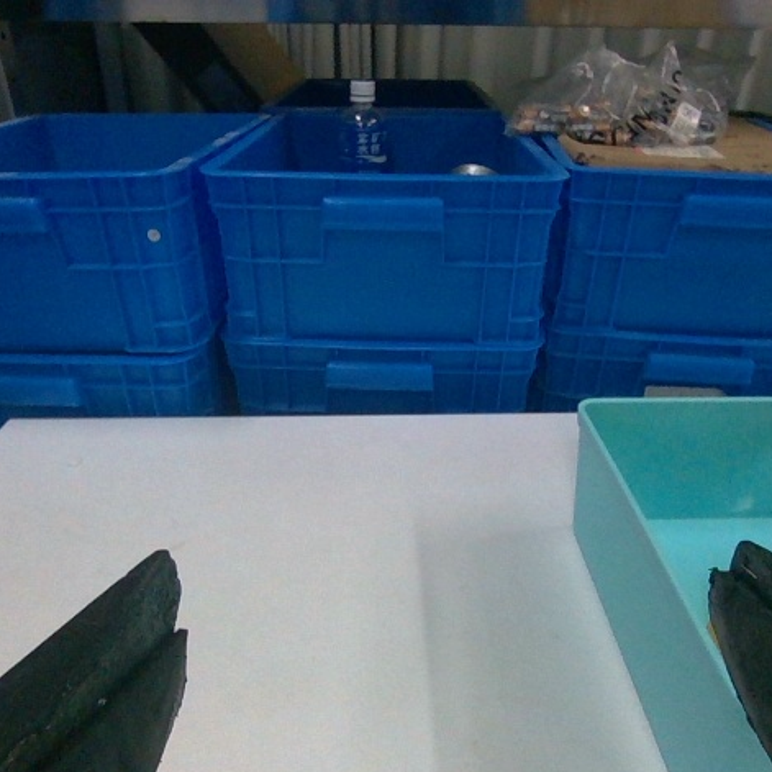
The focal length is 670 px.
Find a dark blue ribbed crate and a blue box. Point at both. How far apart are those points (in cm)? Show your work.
Dark blue ribbed crate: at (730, 254), depth ≈ 61.3 cm
Blue box: at (420, 253), depth ≈ 58.2 cm
Offset across the image ≈ 28.9 cm
Depth offset = 61.3 - 58.2 = 3.1 cm
Total distance = √(offset across the image² + depth offset²) = √(28.9² + 3.1²) = 29.1 cm
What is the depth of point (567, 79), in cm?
74.9
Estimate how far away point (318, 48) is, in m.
1.809
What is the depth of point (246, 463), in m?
0.548
